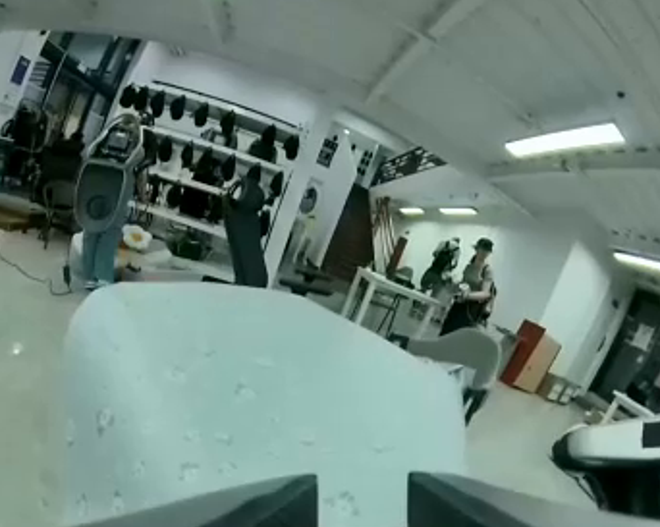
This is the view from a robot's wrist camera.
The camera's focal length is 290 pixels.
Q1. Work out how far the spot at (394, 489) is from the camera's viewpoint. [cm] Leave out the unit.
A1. 21.2

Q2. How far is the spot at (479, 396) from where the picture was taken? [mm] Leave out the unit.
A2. 876

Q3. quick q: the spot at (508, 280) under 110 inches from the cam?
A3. nope

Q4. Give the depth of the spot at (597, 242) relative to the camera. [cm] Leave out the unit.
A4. 341.9

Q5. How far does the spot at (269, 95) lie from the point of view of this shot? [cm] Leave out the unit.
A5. 740.0

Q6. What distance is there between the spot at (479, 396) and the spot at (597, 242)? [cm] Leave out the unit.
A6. 437.0

